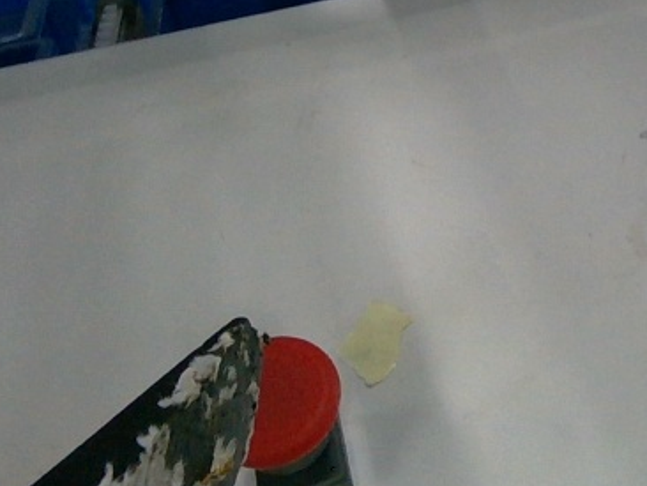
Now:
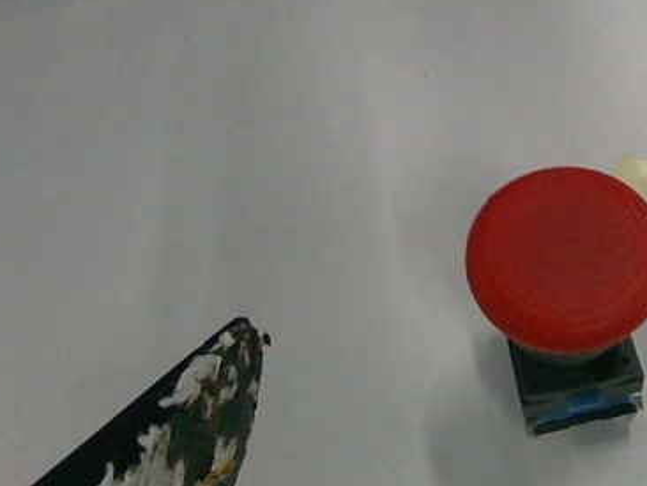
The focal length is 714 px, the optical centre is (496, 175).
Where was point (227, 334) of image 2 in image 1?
on the gripper
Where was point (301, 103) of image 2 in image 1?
[116, 262]
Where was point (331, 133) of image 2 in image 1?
[140, 288]
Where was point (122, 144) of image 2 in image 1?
out of view
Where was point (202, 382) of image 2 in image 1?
on the gripper
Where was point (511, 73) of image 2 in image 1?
[292, 234]
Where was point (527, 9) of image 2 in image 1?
[310, 179]
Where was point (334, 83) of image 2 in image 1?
[146, 245]
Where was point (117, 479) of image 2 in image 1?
on the gripper
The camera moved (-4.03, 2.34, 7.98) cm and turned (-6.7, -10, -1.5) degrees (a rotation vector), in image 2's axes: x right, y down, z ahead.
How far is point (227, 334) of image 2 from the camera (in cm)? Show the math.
Match in image 1: it moves with the camera, so can't triangulate
Depth by eye ≈ 9.3 cm
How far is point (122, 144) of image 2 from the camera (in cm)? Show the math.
Match in image 1: out of view, so can't triangulate
Depth by eye ≈ 25.8 cm
